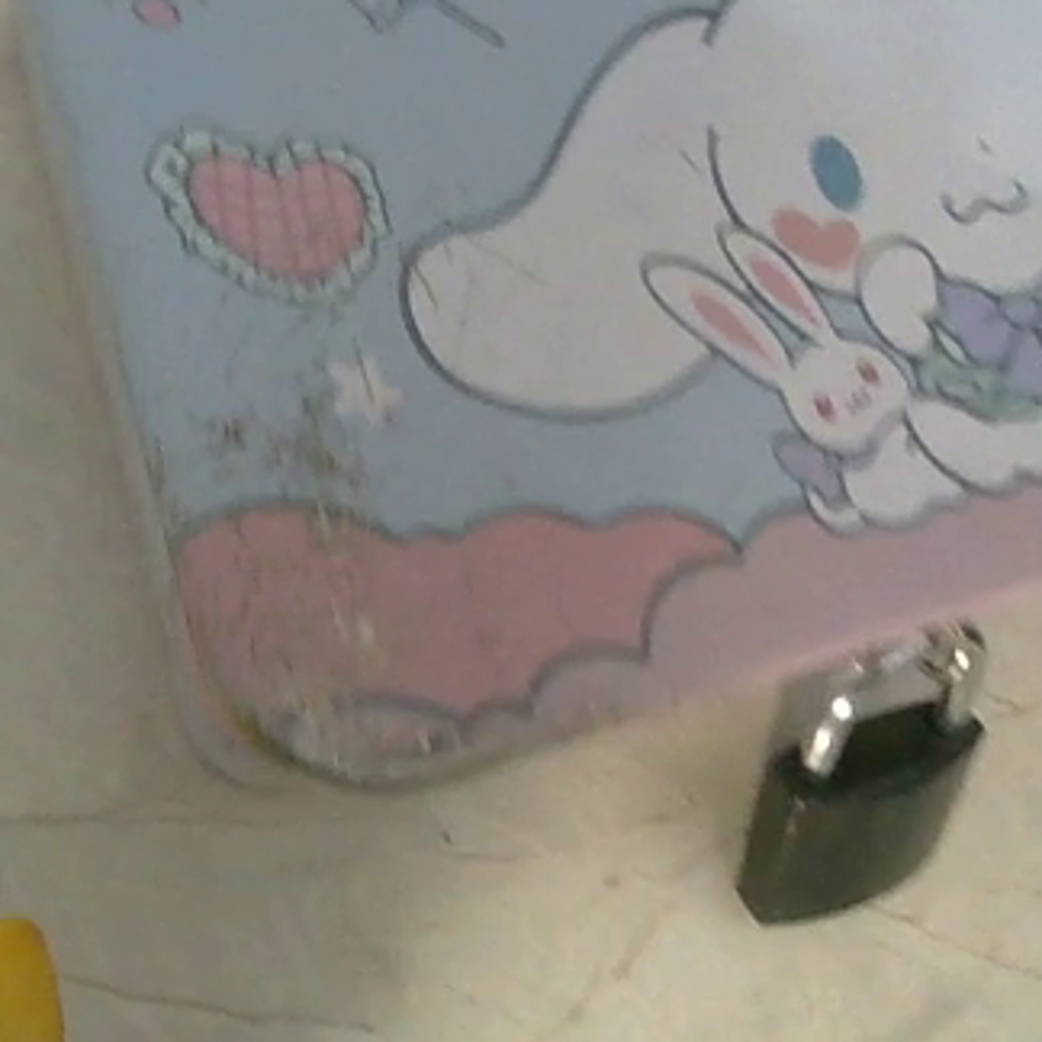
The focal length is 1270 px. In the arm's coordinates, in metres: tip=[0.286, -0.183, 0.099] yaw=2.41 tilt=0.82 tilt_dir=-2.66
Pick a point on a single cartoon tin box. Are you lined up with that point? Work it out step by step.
Single cartoon tin box: pixel (509, 94)
Spot straight below the gripper: (350, 952)
Error right in the picture: about -0.003 m
Error up in the picture: about 0.078 m
Picture right, in the arm's axes = (cos(yaw), sin(yaw)) = (cos(2.41), sin(2.41)) = (-0.744, 0.668)
Picture up, in the arm's axes = (-sin(yaw), cos(yaw)) = (-0.668, -0.744)
Move = error right * picture right + error up * picture up = -0.003 * (-0.744, 0.668) + 0.078 * (-0.668, -0.744) = (-0.050, -0.060) m
New position = tip + move = (0.286, -0.183) + (-0.050, -0.060) = (0.236, -0.243) m
Distance to move = sqrt((-0.050)^2 + (-0.060)^2) = 0.078 m
Lined up (within 0.02 m)? 0.078 >= 0.02, so no
